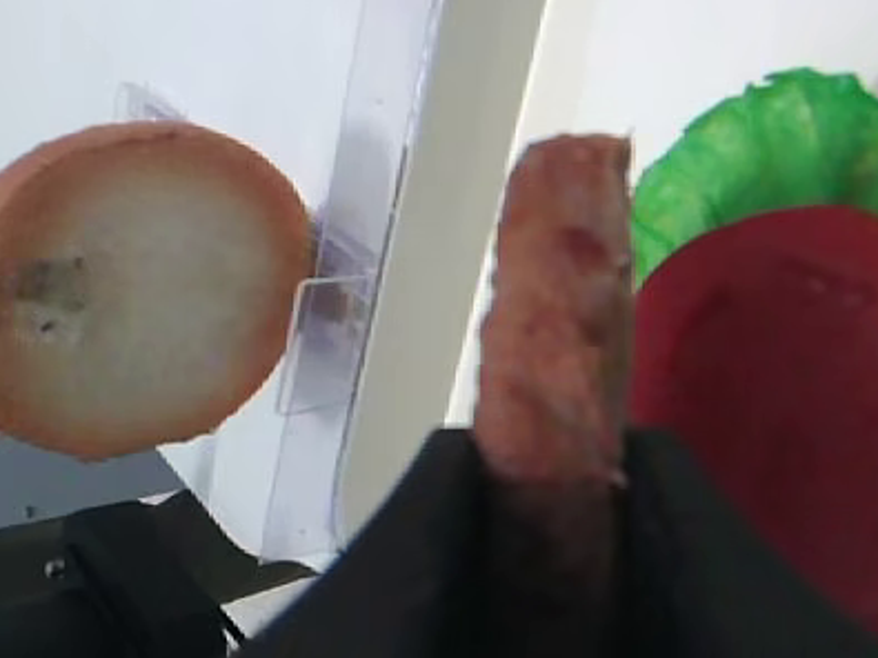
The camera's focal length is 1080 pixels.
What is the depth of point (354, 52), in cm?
31.3
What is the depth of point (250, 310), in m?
0.312
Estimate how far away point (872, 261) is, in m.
0.158
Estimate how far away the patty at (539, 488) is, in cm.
10.4
